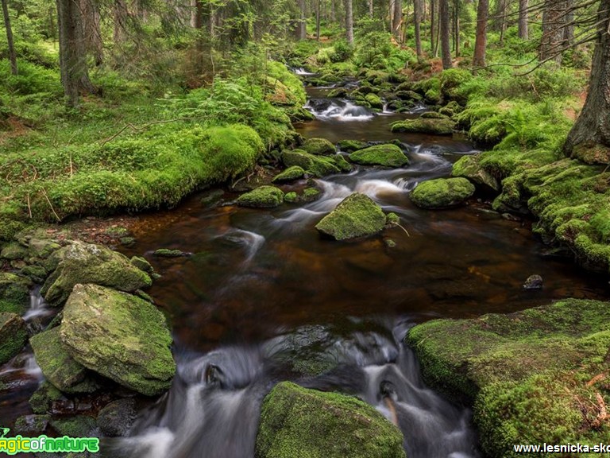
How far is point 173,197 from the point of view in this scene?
8.42 metres

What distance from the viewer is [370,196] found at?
966 centimetres

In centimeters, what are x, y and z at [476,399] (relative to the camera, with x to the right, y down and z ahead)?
(160, 159, 363)

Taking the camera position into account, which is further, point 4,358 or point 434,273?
point 434,273

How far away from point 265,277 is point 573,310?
169 inches

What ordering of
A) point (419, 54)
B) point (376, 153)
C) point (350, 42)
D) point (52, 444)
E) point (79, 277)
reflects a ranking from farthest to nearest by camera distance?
point (350, 42)
point (419, 54)
point (376, 153)
point (79, 277)
point (52, 444)

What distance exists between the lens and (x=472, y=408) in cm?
374

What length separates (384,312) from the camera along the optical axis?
555cm

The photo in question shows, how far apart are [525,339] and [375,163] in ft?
25.8

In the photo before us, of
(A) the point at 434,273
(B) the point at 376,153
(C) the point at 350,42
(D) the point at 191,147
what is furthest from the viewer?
(C) the point at 350,42

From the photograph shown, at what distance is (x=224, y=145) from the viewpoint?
9.44 meters

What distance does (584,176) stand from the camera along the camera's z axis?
7.25 metres

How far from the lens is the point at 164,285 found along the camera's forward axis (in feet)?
19.9

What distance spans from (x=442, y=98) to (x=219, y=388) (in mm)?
17550

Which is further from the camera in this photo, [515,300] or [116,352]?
[515,300]

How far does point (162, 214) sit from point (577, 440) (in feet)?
25.0

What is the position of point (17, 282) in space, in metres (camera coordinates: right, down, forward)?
(-4.13, 0.77, 5.50)

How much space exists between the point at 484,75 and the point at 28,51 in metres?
19.9

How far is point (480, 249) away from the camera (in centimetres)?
705

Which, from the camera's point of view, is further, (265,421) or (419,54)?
(419,54)

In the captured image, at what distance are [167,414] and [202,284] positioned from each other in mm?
2331

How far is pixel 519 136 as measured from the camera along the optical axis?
998 centimetres

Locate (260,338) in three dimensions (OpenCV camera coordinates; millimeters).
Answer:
(-596, 1473, 5210)
